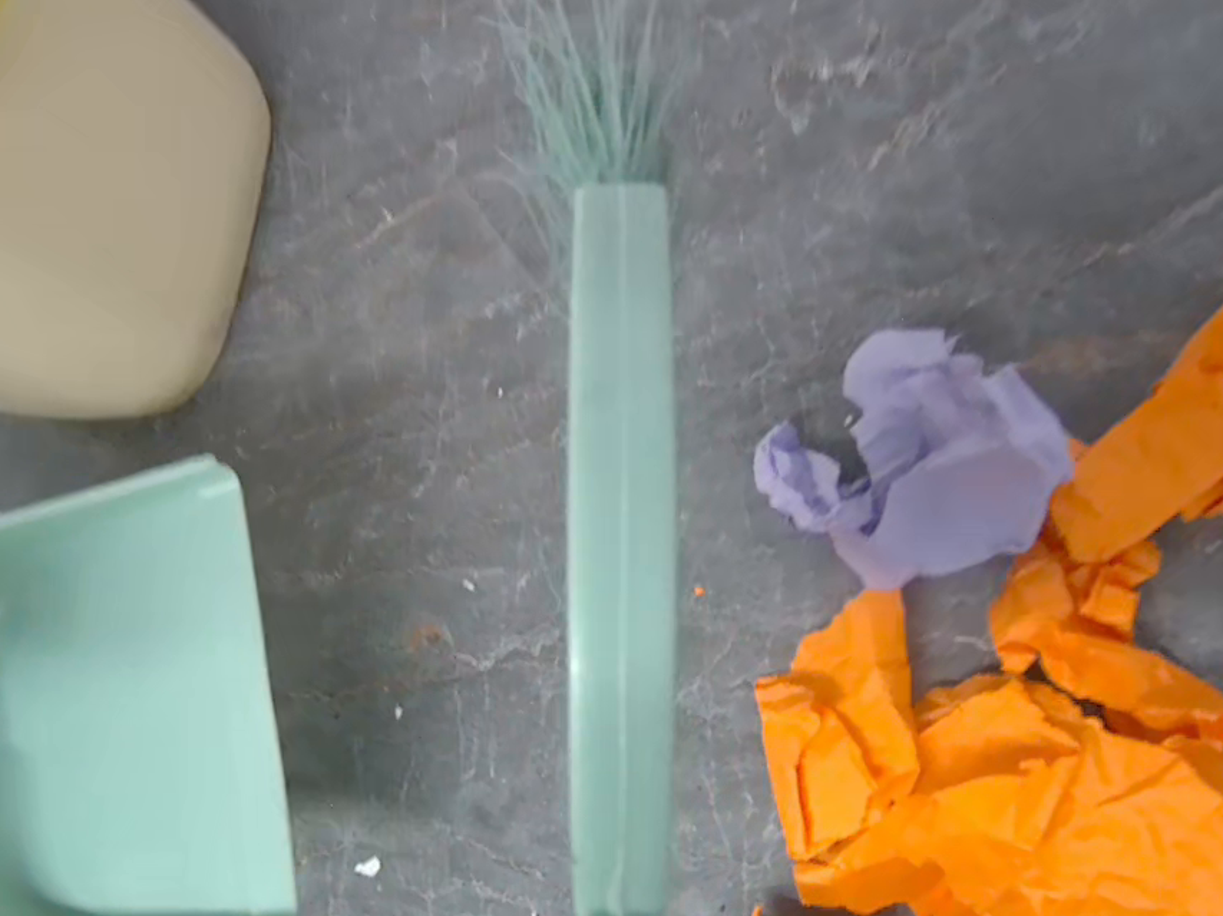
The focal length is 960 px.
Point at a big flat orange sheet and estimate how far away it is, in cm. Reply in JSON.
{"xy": [1050, 856], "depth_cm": 25.2}
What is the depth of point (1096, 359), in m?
0.285
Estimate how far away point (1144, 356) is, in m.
0.280
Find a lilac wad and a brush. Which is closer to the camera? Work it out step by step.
Lilac wad: at (916, 469), depth ≈ 28.6 cm
Brush: at (620, 526), depth ≈ 8.6 cm
Compare the depths: 8.6 < 28.6
Closer: brush
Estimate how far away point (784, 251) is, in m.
0.333
